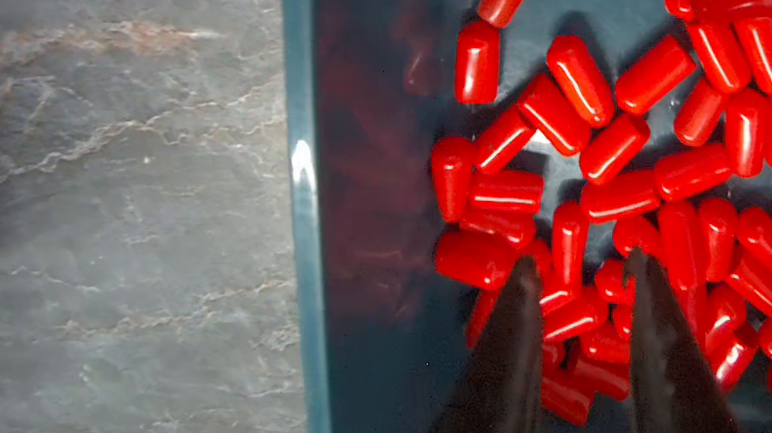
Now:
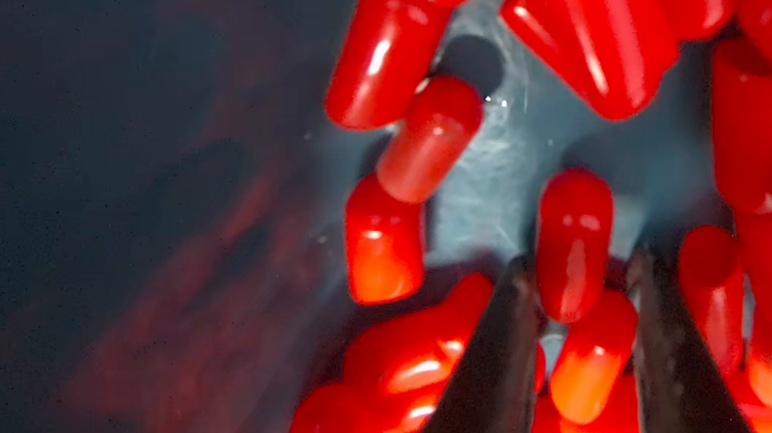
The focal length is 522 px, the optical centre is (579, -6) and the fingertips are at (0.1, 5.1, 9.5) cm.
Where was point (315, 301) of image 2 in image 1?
[438, 96]
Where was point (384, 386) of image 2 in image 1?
[477, 139]
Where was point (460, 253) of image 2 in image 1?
[517, 85]
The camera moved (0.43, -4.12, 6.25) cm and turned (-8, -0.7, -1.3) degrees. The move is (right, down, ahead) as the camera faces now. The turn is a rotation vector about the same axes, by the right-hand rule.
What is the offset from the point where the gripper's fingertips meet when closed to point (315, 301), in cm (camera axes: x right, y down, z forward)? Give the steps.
In image 1: (438, 96)
Lens distortion: small
Corrected for the turn = (438, 96) rotated by (8, 0.7, 1.3) degrees = (446, 19)
Disparity in y = 19 - 301 = -282 px
Pixels from centre = 19 - (-6) = 25 px
Depth = (focal length * move down - pixels from centre * move ahead) / disparity = (522 * (-4.12) - 25 * 6.25) / (-282) = (-2150.64 - 156.25) / (-282) = -2306.89 / (-282) = 8.2 cm
Right of the camera ≈ -4.2 cm
Down from the camera ≈ 4.5 cm
From the fingertips = (right, down, depth) - fingertips = (-4.2, 4.5, 8.2) - (0.1, 5.1, 9.5) = (-4.3, -0.6, -1.3) cm
Between the fingers? maybe
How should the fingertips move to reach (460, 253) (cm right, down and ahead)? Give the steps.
In image 1: (517, 85)
Lens distortion: small
Corrected for the turn = (517, 85) rotated by (8, 0.7, 1.3) degrees = (523, 10)
Disparity in y = 10 - 253 = -243 px
Pixels from centre = 10 - (-6) = 16 px
Depth = (focal length * move down - pixels from centre * move ahead) / disparity = (522 * (-4.12) - 16 * 6.25) / (-243) = (-2150.64 - 100) / (-243) = -2250.64 / (-243) = 9.3 cm
Right of the camera ≈ -2.1 cm
Down from the camera ≈ 4.3 cm
From the fingertips = (right, down, depth) - fingertips = (-2.1, 4.3, 9.3) - (0.1, 5.1, 9.5) = (-2.2, -0.8, -0.2) cm
Between the fingers? maybe
